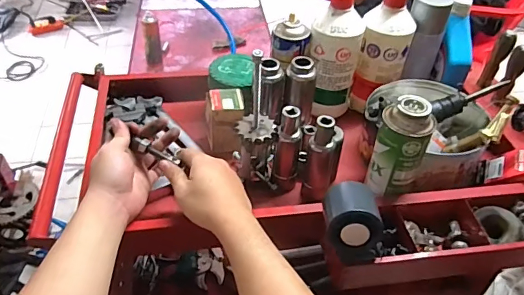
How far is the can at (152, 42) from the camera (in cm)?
170.6
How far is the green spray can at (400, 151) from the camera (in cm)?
59.0
